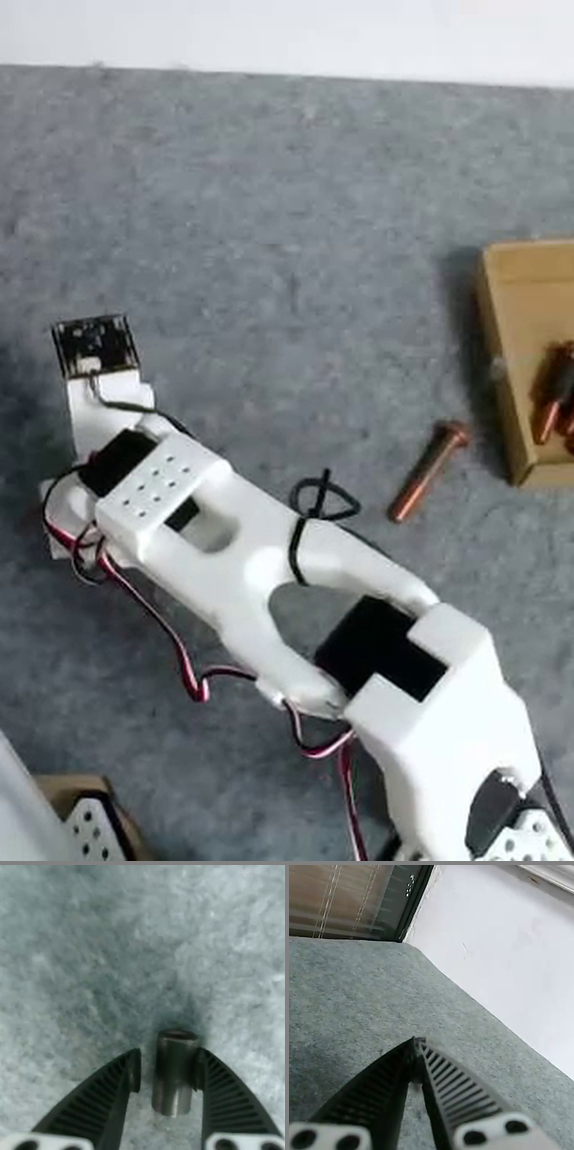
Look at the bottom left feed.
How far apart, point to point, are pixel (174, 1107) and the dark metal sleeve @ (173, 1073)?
15 millimeters
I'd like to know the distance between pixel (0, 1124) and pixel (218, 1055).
124 millimeters
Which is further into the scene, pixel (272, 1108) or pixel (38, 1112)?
pixel (38, 1112)
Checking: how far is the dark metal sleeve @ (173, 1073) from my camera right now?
109 millimeters
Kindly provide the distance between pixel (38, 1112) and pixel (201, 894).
132 millimeters
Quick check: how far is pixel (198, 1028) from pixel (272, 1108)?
48 millimeters
